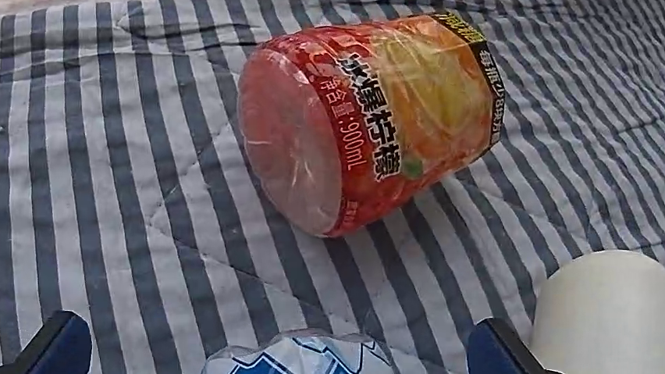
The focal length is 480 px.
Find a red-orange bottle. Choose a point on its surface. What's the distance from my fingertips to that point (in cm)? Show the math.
Where the fingertips would meet: at (277, 301), depth ≈ 13.1 cm
Red-orange bottle: at (371, 120), depth ≈ 15.3 cm
Ahead = object depth - fingertip depth = 15.3 - 13.1 = 2.2 cm
Right of the fingertips ≈ 3.0 cm
Down from the fingertips ≈ -5.3 cm
Distance = sqrt(ahead^2 + right^2 + down^2) = sqrt(2.2^2 + 3.0^2 + (-5.3)^2) = 6.5 cm
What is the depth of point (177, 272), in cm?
19.6
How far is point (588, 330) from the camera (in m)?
0.14
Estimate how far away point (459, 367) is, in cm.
18.4
